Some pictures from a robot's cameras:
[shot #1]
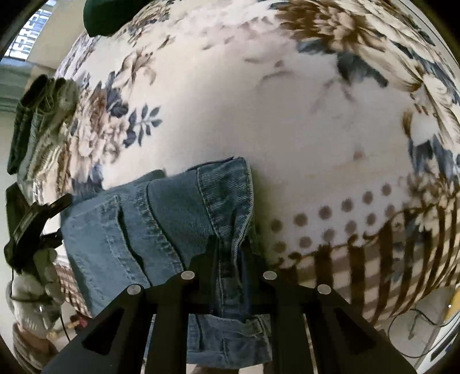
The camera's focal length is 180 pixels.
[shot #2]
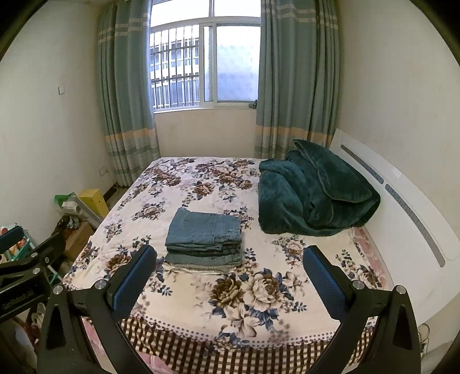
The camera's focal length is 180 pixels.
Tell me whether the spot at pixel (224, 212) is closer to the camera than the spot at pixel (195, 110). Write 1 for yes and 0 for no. 1
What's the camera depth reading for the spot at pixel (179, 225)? Estimated at 27.5 inches.
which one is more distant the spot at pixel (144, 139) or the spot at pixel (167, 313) The spot at pixel (144, 139), I'd say.
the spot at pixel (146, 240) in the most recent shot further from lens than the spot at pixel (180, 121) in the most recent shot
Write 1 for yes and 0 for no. 0
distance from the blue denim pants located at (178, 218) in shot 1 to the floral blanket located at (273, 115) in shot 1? Around 5.0 inches, point to point.
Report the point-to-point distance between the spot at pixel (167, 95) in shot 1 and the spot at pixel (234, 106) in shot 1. 3.9 inches
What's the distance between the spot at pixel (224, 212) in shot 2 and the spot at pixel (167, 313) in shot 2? I'd say 25.6 inches.
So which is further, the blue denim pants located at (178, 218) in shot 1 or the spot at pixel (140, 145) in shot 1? The spot at pixel (140, 145) in shot 1, it's more distant.
